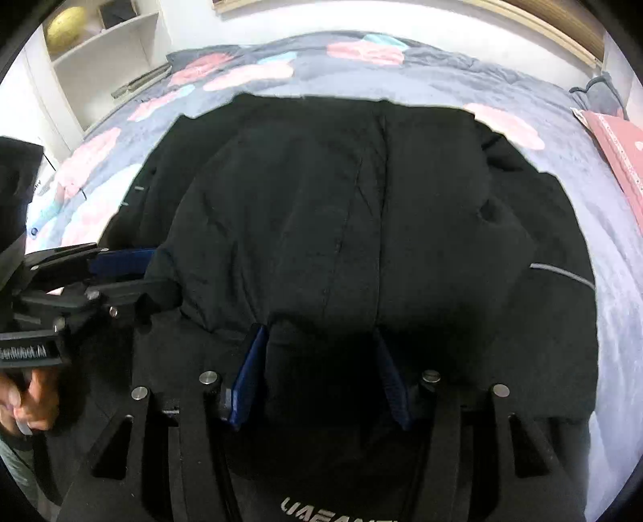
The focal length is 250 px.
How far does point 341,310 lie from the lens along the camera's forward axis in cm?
11.1

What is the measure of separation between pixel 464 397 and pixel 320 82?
0.486m

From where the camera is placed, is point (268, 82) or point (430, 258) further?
point (268, 82)

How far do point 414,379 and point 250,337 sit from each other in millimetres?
67

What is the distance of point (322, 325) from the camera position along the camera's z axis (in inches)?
4.34

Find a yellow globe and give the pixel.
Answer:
(64, 22)

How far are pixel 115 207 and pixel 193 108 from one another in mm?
278

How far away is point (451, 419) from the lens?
0.053 m

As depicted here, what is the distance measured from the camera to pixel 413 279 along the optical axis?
11.1 cm

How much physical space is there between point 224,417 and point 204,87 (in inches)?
26.70

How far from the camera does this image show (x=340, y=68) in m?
0.399

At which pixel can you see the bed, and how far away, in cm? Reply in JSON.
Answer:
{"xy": [441, 77], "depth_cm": 36.7}

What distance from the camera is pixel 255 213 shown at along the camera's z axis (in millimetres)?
131

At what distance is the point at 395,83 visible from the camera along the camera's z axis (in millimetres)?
343

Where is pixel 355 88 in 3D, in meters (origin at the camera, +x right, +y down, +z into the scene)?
(0.056, -0.301, 0.337)

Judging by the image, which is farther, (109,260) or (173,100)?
(173,100)

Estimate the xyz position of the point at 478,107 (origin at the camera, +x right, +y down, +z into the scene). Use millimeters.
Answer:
(264, -271, 292)

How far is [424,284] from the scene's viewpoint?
0.359 ft
